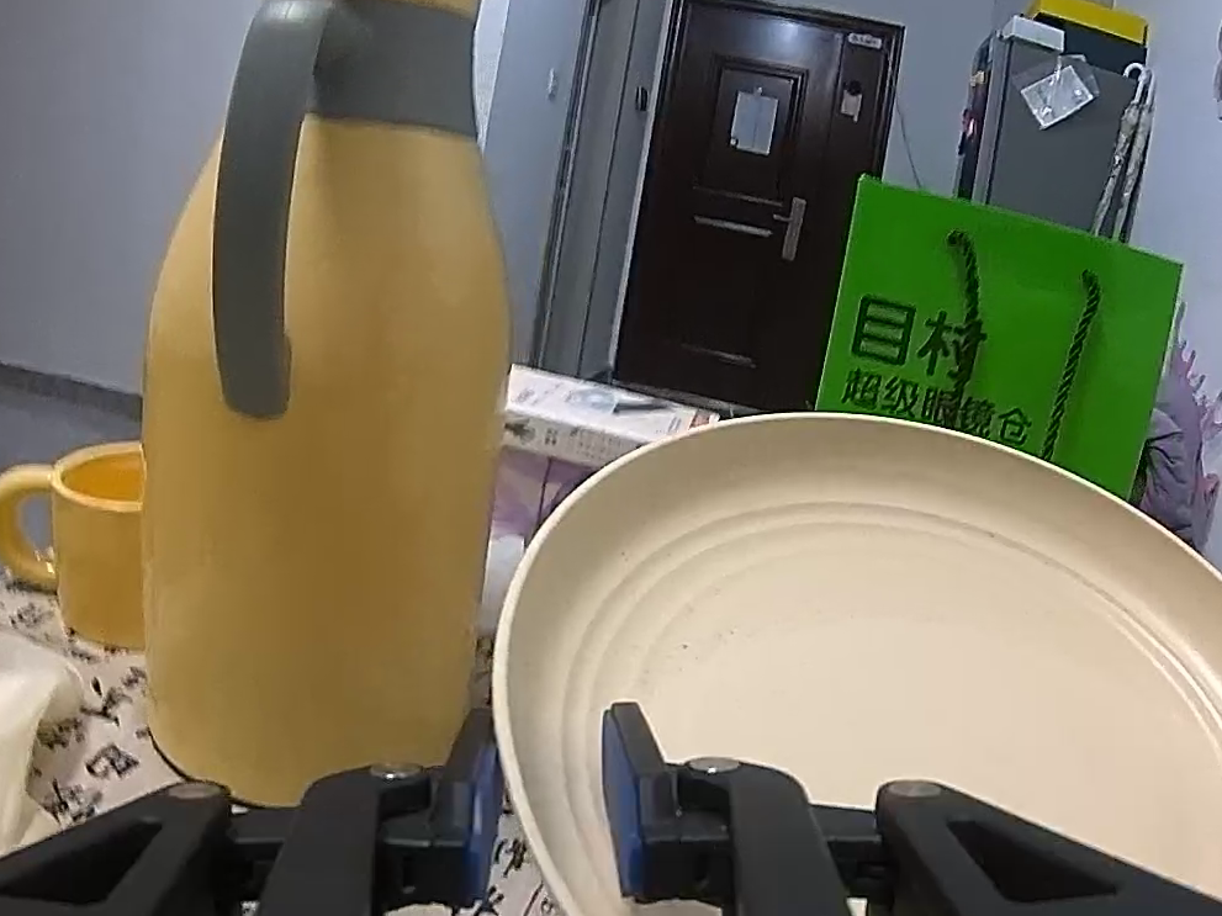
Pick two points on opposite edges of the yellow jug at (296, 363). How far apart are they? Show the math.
Real size: about 12.9 cm
Endpoints: (146, 348), (502, 385)
Size in the image = sqrt((502 - 146)^2 + (385 - 348)^2) = 358 px
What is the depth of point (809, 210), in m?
4.55
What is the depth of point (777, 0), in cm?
423.7
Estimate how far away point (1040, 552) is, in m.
0.22
